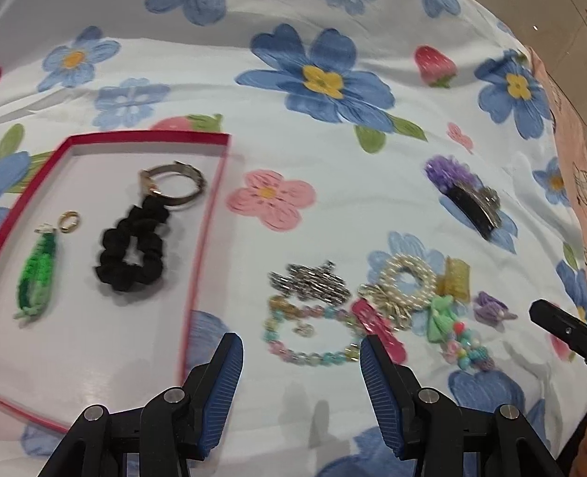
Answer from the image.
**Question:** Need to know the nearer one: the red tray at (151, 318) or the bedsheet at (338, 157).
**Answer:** The red tray, it seems.

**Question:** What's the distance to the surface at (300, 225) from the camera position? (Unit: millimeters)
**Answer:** Around 256 mm.

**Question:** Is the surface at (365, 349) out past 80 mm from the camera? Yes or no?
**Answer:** yes

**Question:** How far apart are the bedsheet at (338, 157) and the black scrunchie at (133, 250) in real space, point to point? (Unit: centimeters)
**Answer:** Somewhere around 24.5 cm.

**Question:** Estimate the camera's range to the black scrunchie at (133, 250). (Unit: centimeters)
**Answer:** The camera is 19.3 cm from the black scrunchie at (133, 250).

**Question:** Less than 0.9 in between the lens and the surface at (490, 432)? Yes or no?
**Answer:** no

